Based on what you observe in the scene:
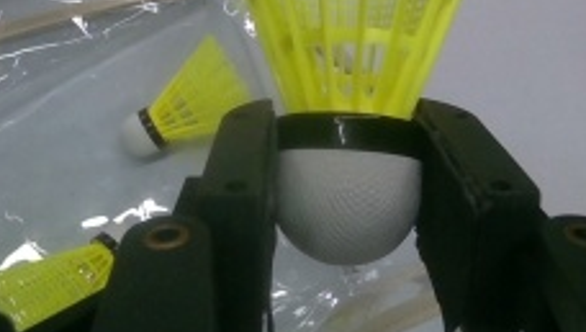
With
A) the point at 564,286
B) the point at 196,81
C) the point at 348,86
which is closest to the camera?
the point at 564,286

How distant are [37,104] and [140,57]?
69 millimetres

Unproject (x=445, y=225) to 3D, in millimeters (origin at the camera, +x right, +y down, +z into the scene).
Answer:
(23, 9, 85)

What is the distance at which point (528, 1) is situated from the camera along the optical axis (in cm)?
46.2

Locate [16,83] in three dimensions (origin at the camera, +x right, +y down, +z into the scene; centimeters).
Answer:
(-17.0, -5.1, 33.8)

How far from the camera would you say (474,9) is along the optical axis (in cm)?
44.5

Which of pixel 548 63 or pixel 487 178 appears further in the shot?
pixel 548 63

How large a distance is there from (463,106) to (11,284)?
0.320 metres

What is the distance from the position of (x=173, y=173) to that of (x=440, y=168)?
0.913 feet

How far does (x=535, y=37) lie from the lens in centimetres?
45.4

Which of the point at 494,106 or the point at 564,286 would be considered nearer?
the point at 564,286

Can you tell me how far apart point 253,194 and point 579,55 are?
0.467m

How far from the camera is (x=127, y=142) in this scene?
33.0cm

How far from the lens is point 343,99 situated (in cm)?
9.3

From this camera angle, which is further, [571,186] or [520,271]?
[571,186]

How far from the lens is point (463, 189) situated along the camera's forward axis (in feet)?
0.257

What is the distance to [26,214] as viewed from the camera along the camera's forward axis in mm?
322

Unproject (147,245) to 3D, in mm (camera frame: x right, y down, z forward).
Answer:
(-18, 10, 69)

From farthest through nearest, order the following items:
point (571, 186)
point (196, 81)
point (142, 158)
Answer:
1. point (571, 186)
2. point (142, 158)
3. point (196, 81)

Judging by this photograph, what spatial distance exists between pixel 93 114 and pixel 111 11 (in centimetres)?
7.3

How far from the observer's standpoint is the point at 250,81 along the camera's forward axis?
0.379 metres

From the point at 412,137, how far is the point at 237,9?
0.321 m

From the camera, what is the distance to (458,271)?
0.266ft
